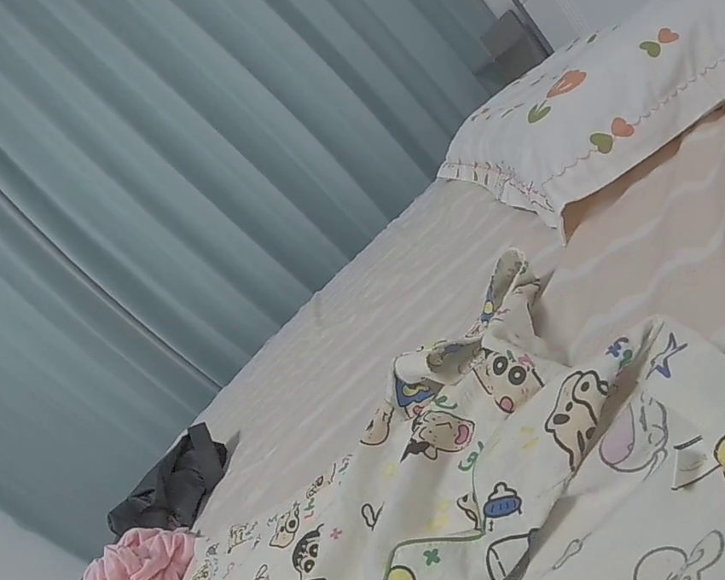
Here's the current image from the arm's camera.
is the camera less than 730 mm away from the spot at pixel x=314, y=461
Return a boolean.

true

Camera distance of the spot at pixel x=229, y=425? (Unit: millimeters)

approximately 976 mm

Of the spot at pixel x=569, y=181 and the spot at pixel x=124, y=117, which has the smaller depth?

the spot at pixel x=569, y=181

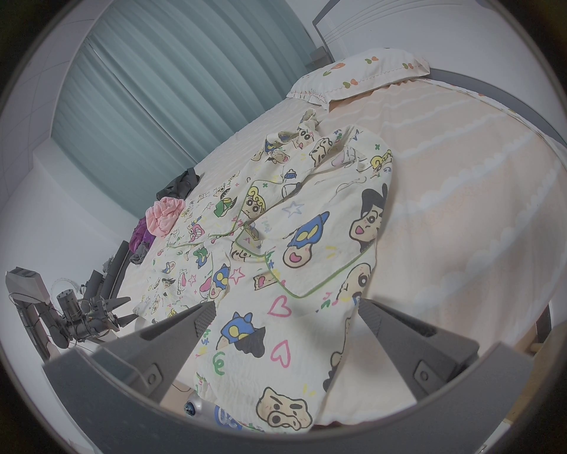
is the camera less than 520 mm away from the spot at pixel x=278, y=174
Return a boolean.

true

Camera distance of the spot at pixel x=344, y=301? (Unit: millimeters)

approximately 102 mm

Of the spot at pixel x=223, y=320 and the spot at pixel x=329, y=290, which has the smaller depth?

the spot at pixel x=329, y=290

